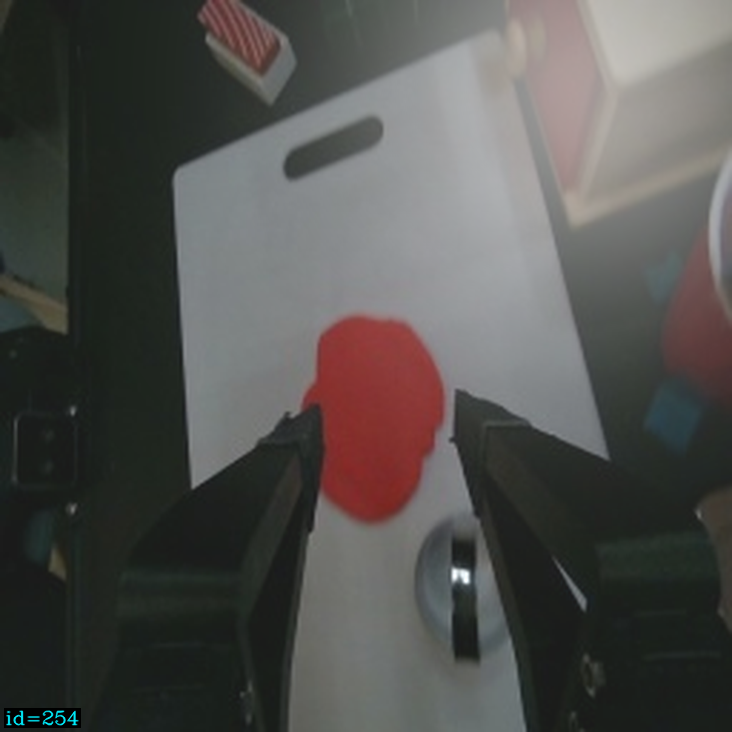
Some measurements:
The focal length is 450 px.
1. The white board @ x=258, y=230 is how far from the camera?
13.9 inches
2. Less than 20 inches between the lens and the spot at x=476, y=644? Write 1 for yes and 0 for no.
1
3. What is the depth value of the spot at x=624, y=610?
2.8 inches
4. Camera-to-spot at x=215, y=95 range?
15.4 inches
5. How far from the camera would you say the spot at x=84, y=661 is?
12.6 inches
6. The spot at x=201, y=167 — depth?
14.9 inches
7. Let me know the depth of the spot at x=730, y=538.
9.4 inches
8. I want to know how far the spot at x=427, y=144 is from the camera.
13.0 inches
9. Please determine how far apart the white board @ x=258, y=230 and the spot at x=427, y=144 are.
5.5 inches
